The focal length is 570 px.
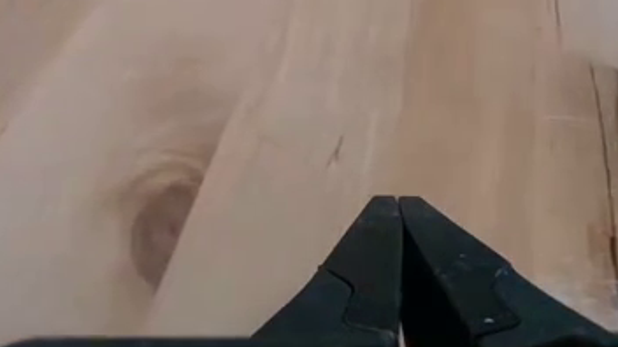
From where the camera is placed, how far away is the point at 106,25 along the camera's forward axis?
0.154m

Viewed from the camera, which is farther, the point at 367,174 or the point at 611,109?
the point at 611,109

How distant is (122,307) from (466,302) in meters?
0.084

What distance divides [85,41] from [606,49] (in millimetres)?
181

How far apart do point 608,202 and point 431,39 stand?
0.076 metres

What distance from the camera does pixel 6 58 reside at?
144 mm

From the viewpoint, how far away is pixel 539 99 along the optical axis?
0.184 metres

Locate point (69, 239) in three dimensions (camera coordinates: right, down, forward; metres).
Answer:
(-0.052, 0.014, 0.130)

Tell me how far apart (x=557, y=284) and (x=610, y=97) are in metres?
0.080

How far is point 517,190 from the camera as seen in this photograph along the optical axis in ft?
0.544

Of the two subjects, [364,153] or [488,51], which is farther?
[488,51]

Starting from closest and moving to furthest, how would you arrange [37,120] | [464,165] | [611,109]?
[37,120] < [464,165] < [611,109]

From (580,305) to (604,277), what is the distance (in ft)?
0.044

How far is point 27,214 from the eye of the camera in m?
0.131

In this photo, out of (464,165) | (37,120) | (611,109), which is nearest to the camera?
(37,120)

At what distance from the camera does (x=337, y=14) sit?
17.7cm

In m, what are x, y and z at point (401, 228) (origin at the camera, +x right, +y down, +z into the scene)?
(0.014, 0.008, 0.087)

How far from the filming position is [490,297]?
0.217ft

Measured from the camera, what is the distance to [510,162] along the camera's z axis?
170mm

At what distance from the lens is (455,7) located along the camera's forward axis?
19.3 cm

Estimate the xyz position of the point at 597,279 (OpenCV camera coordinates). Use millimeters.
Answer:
(82, 30, 157)

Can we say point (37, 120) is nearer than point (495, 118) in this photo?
Yes
